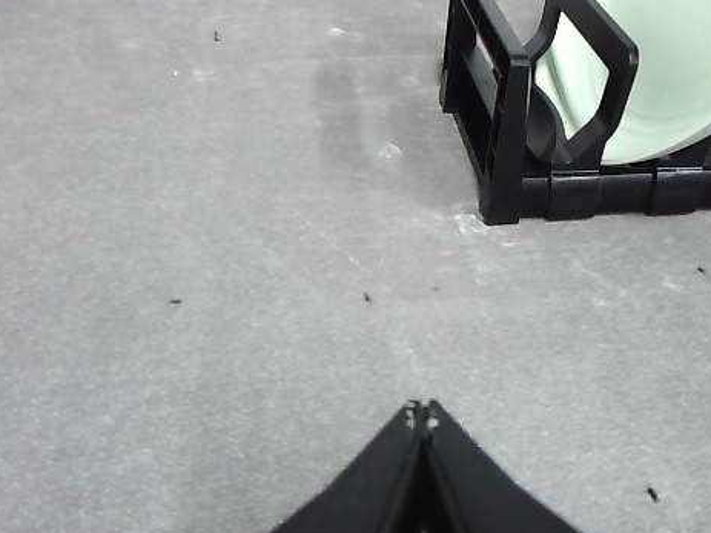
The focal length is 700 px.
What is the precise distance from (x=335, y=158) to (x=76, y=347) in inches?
6.12

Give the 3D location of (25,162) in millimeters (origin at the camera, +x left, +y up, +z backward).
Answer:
(155, 49, -348)

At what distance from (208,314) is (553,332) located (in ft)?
0.44

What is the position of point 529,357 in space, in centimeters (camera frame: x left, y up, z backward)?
(-6.5, -3.4, -25.4)

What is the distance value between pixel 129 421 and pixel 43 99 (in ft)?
0.76

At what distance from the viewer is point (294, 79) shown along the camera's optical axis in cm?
42.2

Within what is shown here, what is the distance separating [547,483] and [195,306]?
0.479 feet

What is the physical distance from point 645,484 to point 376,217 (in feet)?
0.54

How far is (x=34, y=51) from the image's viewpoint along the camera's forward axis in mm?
439

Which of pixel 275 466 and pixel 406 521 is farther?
pixel 275 466

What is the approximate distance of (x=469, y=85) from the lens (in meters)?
0.36

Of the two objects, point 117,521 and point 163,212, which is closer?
point 117,521

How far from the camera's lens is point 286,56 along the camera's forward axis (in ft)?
1.46

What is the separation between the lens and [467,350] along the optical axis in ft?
0.84

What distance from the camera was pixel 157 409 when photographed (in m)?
0.24

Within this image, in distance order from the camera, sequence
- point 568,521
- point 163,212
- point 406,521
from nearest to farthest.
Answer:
point 406,521 < point 568,521 < point 163,212

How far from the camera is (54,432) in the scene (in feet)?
0.76

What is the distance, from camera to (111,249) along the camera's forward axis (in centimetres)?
30.0

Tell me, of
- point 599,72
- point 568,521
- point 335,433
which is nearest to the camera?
point 568,521

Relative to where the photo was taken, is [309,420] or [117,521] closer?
[117,521]

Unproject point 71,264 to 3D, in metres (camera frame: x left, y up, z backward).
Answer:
(0.113, 0.000, -0.293)

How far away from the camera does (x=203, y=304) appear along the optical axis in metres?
0.28

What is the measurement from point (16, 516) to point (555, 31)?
333mm
